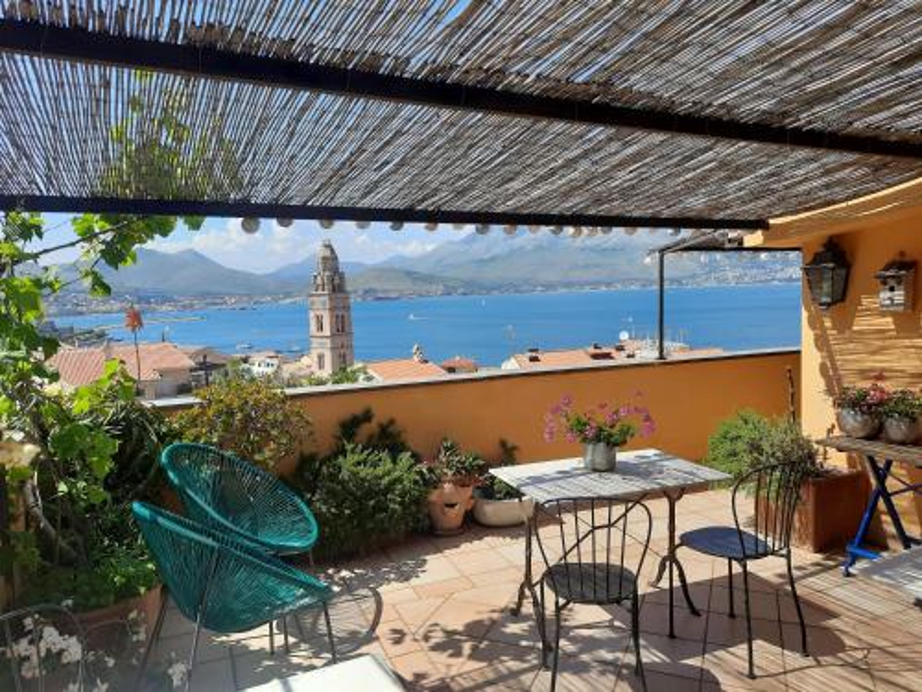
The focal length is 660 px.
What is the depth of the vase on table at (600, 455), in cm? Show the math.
Edge pixels: (583, 457), (617, 457)
True span ~ 17.6 cm
Span in pixels = 617 - 583 = 34 px
Depth = focal length * true span / span in pixels = 660 * 17.6 / 34 = 341.6 cm
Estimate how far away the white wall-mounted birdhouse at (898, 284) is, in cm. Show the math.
Edge pixels: (899, 257), (899, 312)
True span ~ 34.4 cm
Span in pixels = 312 - 257 = 55 px
Depth = focal length * true span / span in pixels = 660 * 34.4 / 55 = 412.8 cm
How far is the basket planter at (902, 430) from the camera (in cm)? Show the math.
Edge pixels: (883, 430), (921, 430)
True span ~ 21.7 cm
Span in pixels = 921 - 883 = 38 px
Depth = focal length * true span / span in pixels = 660 * 21.7 / 38 = 376.9 cm
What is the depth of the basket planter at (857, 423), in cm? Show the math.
Edge pixels: (836, 419), (879, 430)
True span ~ 25.8 cm
Span in pixels = sqrt((879 - 836)**2 + (430 - 419)**2) = 44 px
Depth = focal length * true span / span in pixels = 660 * 25.8 / 44 = 387.0 cm
